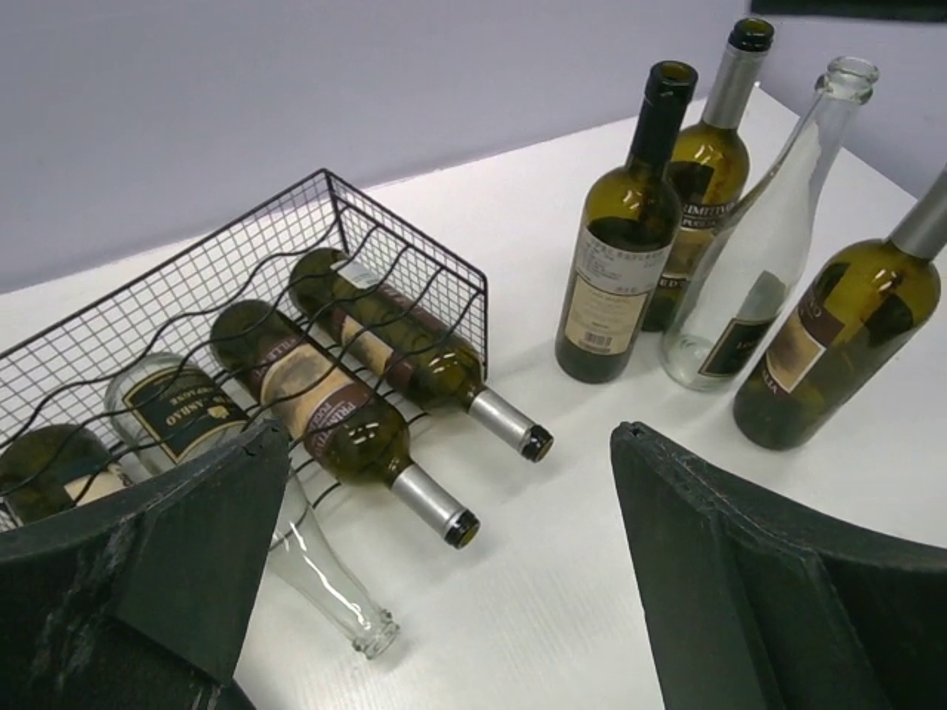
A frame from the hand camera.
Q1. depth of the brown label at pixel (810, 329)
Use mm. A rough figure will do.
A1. 420

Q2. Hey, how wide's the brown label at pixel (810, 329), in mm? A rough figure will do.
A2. 36

